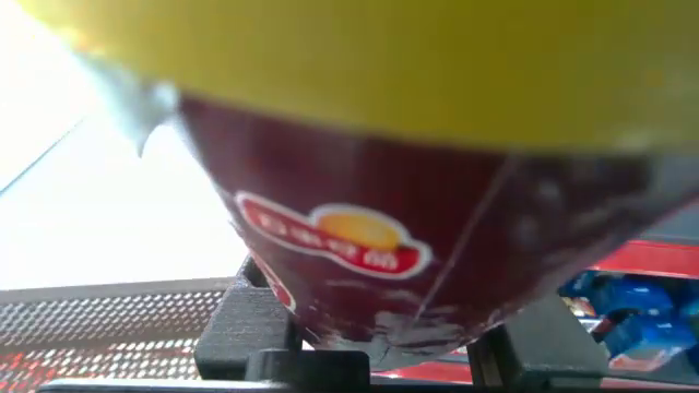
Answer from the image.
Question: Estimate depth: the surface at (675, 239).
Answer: Roughly 412 millimetres.

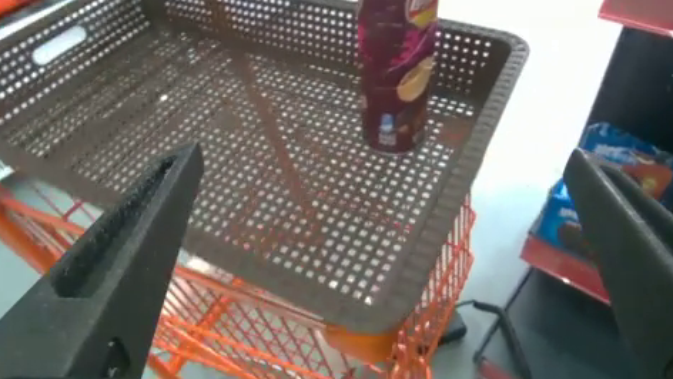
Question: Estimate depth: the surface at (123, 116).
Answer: Roughly 540 millimetres.

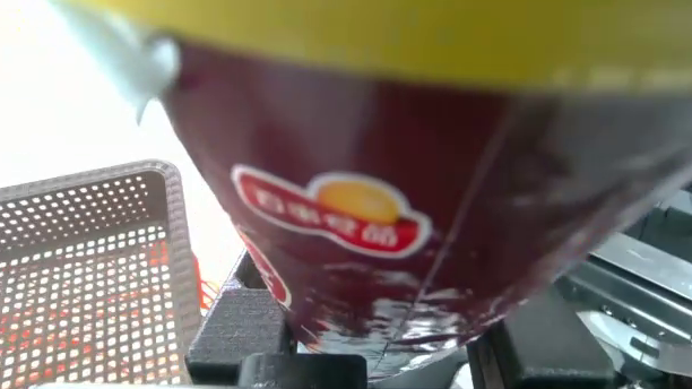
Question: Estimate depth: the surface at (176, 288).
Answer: Roughly 323 millimetres.

